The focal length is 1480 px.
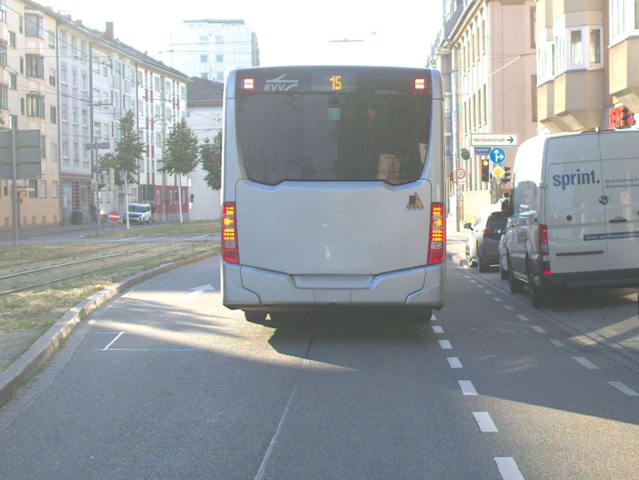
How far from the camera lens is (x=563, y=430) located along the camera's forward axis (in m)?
10.3

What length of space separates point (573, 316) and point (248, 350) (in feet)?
20.2

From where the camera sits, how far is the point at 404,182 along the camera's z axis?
635 inches

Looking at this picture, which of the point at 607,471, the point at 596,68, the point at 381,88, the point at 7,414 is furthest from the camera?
the point at 596,68

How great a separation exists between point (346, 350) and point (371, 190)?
5.70 ft

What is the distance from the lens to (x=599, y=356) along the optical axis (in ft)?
50.3

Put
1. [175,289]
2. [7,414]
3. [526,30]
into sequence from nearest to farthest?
[7,414]
[175,289]
[526,30]

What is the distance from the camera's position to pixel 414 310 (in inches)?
650

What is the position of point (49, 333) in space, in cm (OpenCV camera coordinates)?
(-312, 107, 1710)

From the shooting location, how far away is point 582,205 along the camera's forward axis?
21.0 m

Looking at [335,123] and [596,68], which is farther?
[596,68]

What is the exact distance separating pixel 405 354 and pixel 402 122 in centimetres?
252

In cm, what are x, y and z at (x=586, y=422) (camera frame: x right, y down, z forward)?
(193, 131, 1071)

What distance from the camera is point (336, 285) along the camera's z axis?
16.1 m

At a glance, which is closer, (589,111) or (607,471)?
(607,471)

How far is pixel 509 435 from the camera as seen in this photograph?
394 inches

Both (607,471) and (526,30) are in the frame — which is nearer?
(607,471)

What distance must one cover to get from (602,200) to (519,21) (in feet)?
171

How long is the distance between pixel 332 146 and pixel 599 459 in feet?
24.8

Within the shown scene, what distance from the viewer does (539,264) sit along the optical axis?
22608mm

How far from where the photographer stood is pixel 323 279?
53.0 feet

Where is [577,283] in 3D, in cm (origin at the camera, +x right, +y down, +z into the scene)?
(365, 62, 2091)

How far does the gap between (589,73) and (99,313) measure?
24976mm
